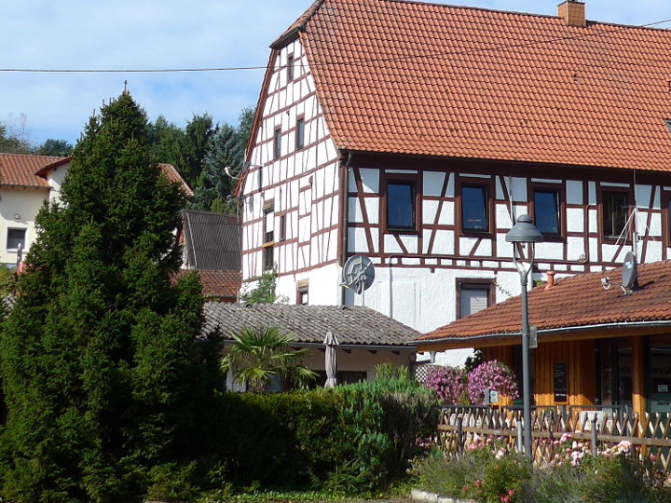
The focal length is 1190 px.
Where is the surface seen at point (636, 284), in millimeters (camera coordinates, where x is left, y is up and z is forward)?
(-5401, -594, 21352)

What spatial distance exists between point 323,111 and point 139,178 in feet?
58.3

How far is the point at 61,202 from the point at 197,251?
136 ft

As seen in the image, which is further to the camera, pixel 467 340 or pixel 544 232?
pixel 544 232

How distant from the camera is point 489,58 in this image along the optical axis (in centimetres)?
3717

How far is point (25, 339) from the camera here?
15.1m

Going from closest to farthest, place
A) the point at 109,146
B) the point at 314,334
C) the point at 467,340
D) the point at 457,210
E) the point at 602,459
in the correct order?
the point at 602,459 < the point at 109,146 < the point at 467,340 < the point at 314,334 < the point at 457,210

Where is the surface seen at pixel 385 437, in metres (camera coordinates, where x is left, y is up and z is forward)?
(-0.72, -2.69, 17.23)

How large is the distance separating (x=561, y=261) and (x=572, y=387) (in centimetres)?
1236

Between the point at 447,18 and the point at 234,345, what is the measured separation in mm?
17425

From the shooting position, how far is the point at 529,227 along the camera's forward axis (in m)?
15.2

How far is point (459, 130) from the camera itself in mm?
34054

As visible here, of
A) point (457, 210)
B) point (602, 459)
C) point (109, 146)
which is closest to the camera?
point (602, 459)

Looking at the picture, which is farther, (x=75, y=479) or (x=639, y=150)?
(x=639, y=150)

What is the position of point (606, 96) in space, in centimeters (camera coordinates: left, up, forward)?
(-848, 486, 3714)

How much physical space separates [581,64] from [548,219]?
671 cm

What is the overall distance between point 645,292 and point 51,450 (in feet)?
35.5

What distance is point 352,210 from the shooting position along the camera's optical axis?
3208 centimetres

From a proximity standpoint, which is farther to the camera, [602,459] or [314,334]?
[314,334]

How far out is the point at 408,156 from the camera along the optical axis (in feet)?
107

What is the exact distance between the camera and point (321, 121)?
33.8 metres

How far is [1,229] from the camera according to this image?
6838 centimetres

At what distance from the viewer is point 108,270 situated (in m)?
15.1
